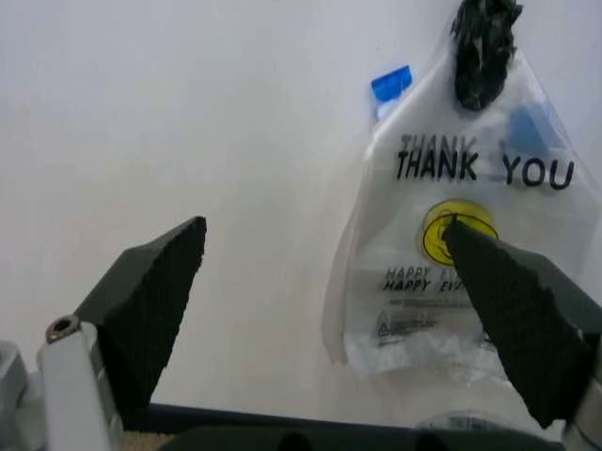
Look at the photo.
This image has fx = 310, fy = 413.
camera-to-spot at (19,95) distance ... 422 mm
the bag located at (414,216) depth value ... 445 mm
